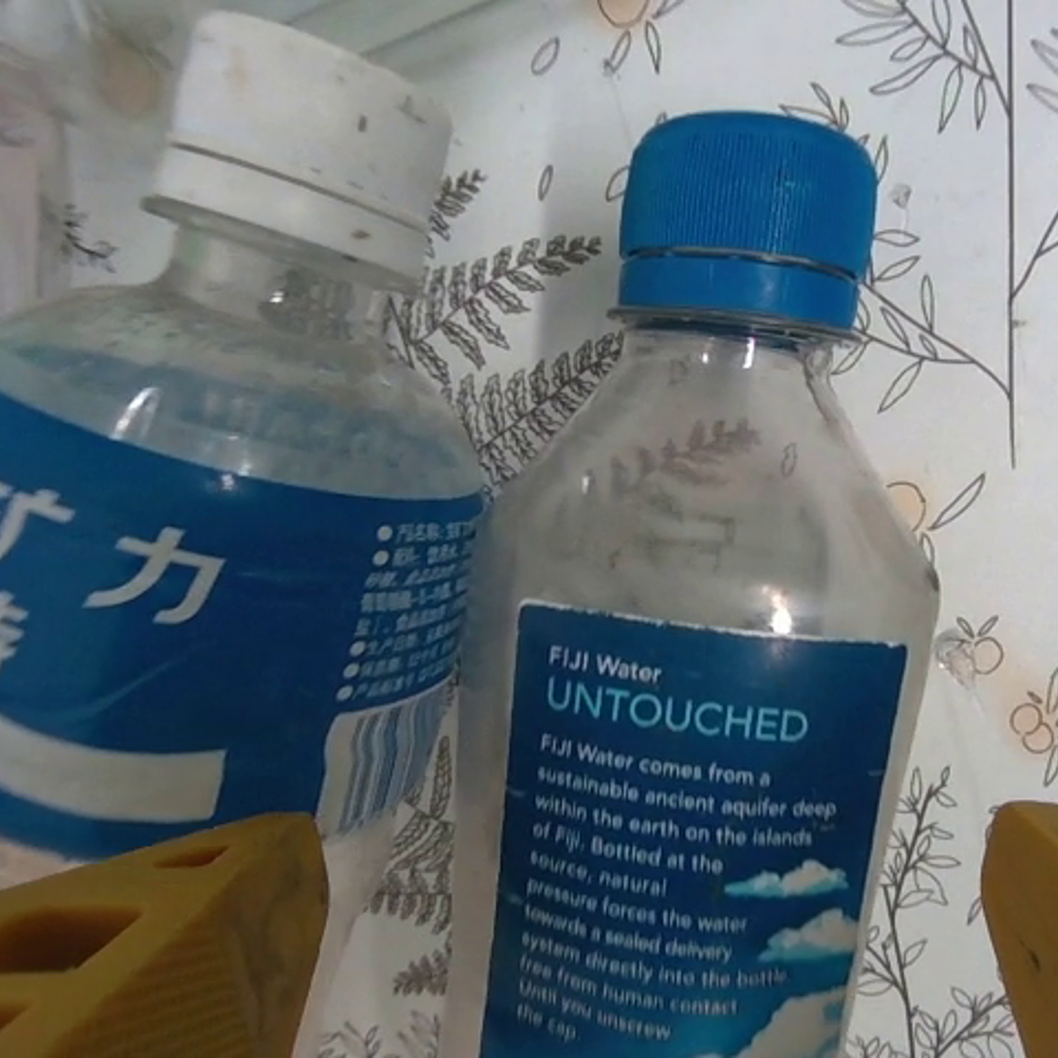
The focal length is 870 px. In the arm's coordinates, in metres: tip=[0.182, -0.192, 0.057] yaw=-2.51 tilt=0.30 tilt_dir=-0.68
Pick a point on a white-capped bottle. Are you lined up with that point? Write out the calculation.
White-capped bottle: at (184, 488)
Where the gripper would land: (654, 852)
Gap right in the image ≈ -0.044 m
Gap up in the image ≈ 0.041 m
Image right, in the arm's axes = (cos(yaw), sin(yaw)) = (cos(-2.51), sin(-2.51)) = (-0.807, -0.590)
Image up, in the arm's axes = (-sin(yaw), cos(yaw)) = (0.590, -0.807)
Move = gap right × image right + gap up × image up = -0.044 × (-0.807, -0.590) + 0.041 × (0.590, -0.807) = (0.060, -0.007) m
New position = tip + move = (0.182, -0.192) + (0.060, -0.007) = (0.242, -0.199) m
Distance to move = √(0.060² + (-0.007)²) = 0.060 m
Lined up (within 0.02 m)? 0.060 ≥ 0.02, so no
